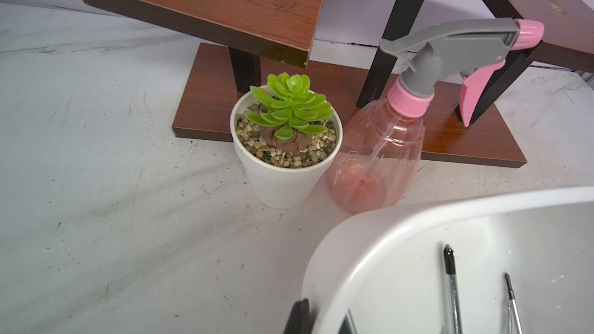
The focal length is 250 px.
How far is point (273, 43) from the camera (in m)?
0.165
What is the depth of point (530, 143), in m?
0.423
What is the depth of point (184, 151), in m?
0.274
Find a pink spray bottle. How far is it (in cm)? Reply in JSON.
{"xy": [369, 173], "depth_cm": 23.2}
